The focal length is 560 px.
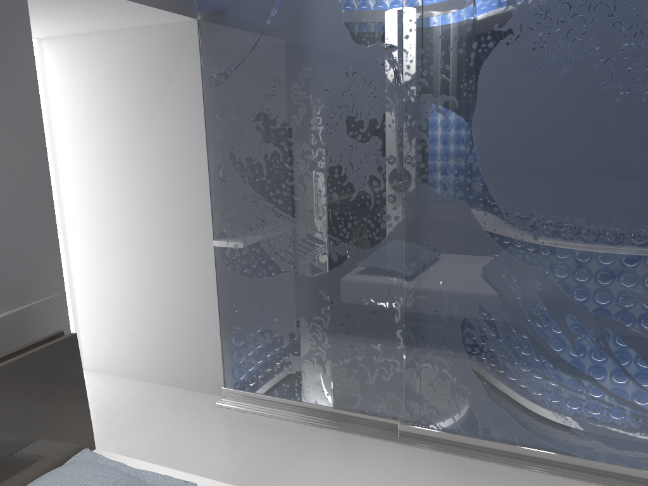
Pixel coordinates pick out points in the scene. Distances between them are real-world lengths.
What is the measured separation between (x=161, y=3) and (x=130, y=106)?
27.3 inches

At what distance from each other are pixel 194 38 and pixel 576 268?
205 centimetres

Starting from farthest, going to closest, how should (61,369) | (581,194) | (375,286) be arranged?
(375,286), (581,194), (61,369)

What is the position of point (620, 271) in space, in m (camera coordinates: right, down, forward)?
(1.14, 0.11, 2.16)

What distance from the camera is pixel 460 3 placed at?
2.20 meters

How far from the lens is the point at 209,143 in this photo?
9.27 ft

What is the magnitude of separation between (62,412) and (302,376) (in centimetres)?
129

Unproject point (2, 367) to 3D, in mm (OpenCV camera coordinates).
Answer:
(-942, 364, 1642)

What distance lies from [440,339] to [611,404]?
0.72m

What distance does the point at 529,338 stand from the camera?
2355 millimetres

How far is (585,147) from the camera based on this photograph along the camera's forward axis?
6.98 ft

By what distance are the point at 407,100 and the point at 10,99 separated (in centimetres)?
148

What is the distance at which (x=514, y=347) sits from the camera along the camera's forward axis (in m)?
2.39

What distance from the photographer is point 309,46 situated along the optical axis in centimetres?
251

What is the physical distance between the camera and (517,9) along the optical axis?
6.96 ft

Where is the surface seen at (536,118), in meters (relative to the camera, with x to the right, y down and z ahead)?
(0.82, -0.48, 2.17)

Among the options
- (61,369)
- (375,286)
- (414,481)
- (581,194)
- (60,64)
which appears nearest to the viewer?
(61,369)

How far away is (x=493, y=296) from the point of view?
7.81ft

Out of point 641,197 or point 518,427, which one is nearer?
point 641,197

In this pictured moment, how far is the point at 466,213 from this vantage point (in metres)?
2.36

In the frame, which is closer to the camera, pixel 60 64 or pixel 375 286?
pixel 375 286

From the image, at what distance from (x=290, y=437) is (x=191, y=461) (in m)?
0.48

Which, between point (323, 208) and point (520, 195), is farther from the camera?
point (323, 208)
